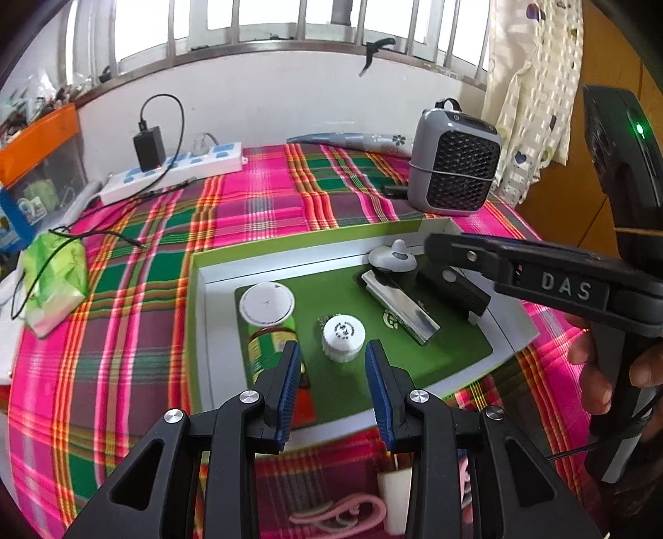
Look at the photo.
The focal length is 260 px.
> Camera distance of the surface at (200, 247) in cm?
roughly 22.6 cm
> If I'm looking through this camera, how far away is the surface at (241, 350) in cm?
roughly 16.3 cm
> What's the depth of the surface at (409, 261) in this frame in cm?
roughly 19.9 cm
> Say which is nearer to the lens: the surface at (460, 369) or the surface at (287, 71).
the surface at (460, 369)
